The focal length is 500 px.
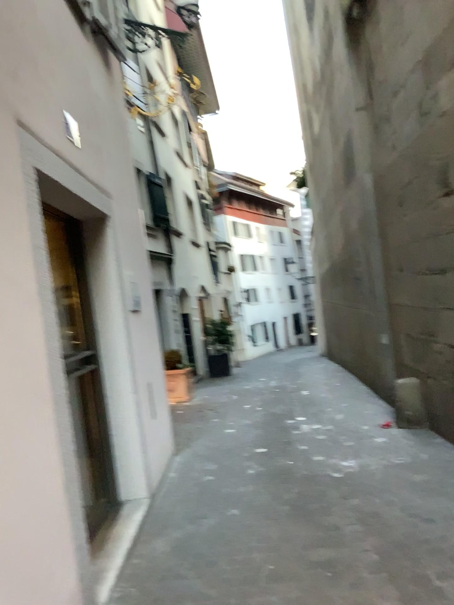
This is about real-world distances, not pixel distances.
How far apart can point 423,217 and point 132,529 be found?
3298mm

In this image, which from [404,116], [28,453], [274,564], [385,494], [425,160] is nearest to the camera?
[28,453]

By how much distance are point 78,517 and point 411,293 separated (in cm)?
353

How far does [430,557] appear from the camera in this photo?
2496mm

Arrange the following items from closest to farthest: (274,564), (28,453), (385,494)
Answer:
1. (28,453)
2. (274,564)
3. (385,494)

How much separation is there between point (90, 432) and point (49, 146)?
2.03 metres

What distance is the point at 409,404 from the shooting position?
488 cm

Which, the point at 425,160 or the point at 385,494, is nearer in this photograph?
the point at 385,494

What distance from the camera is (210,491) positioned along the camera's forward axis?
12.4 feet

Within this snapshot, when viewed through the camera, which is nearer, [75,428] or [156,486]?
[75,428]

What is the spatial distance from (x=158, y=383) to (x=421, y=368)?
7.86 ft

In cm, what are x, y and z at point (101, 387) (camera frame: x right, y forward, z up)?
(-89, 359, -65)

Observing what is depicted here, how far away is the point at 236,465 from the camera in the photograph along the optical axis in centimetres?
433

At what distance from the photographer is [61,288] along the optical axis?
352 centimetres

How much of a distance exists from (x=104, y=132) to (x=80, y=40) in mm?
640

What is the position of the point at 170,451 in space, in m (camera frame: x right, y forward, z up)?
(-0.51, 4.63, -1.43)

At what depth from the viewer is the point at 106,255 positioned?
3633 millimetres

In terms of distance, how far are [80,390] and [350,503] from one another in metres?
1.99

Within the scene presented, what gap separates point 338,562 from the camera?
2.56 m

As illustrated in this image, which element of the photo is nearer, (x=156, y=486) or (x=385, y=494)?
(x=385, y=494)

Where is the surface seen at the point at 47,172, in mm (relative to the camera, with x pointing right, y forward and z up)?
(-866, 2445, 598)

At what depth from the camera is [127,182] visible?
4457 millimetres

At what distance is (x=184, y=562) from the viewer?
272 cm
